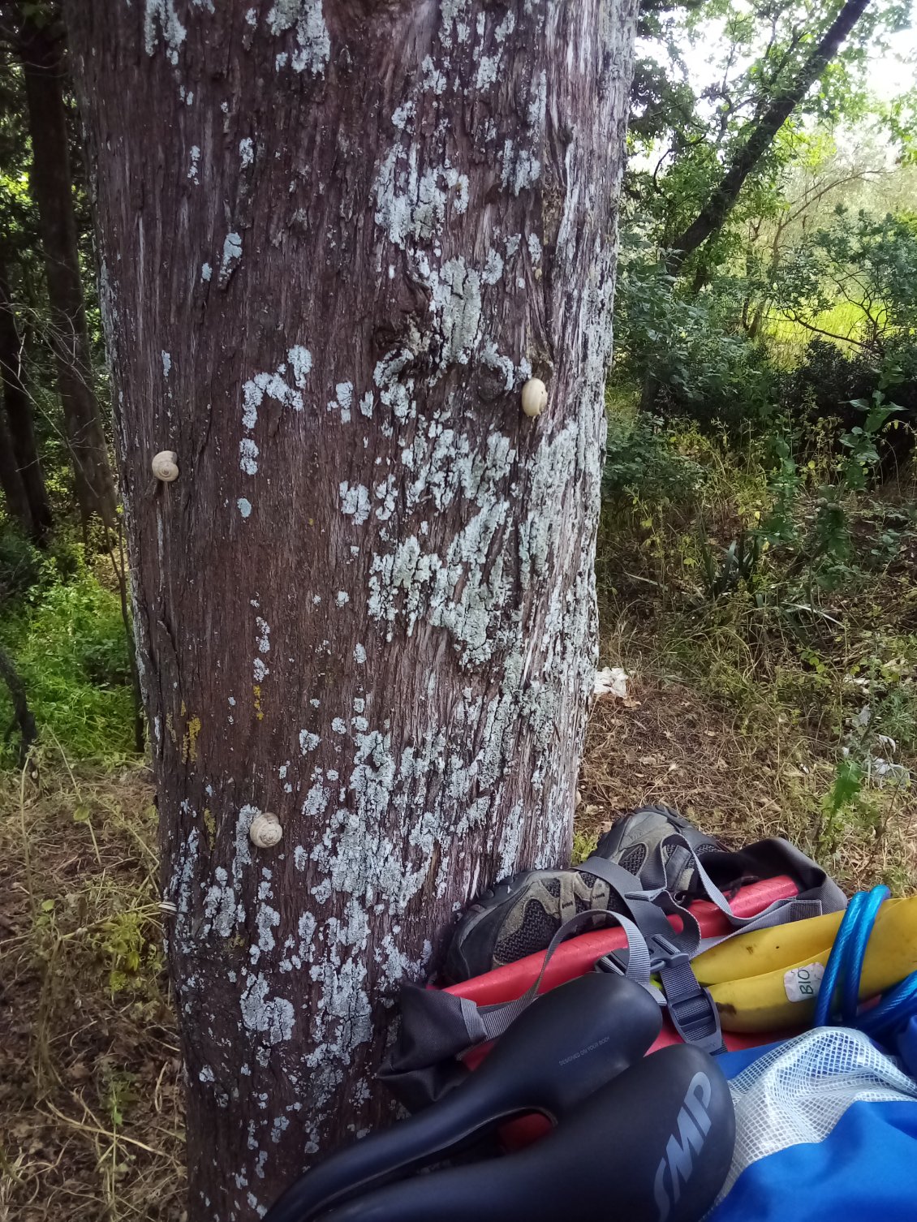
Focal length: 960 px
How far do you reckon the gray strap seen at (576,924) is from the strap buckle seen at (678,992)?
about 6.7 cm
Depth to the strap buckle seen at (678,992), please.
about 53.9 cm
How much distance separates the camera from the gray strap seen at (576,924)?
about 54.9 cm
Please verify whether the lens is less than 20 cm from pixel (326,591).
no
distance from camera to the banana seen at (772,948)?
about 55.2 cm
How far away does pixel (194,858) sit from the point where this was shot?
about 54.8 cm
